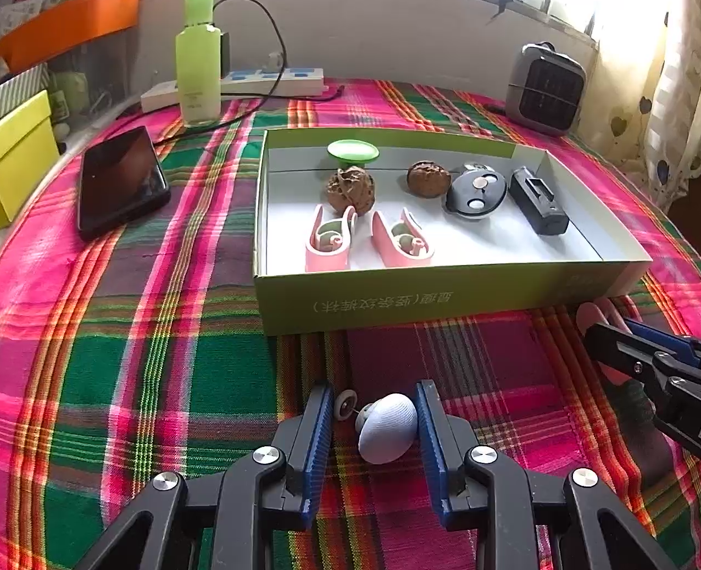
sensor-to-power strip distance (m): 0.362
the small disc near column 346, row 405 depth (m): 0.121
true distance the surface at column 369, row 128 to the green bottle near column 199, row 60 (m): 0.203
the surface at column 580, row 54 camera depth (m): 0.493
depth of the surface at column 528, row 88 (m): 0.365
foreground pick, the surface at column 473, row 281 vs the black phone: surface at column 473, row 281
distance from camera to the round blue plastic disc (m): Not in this picture
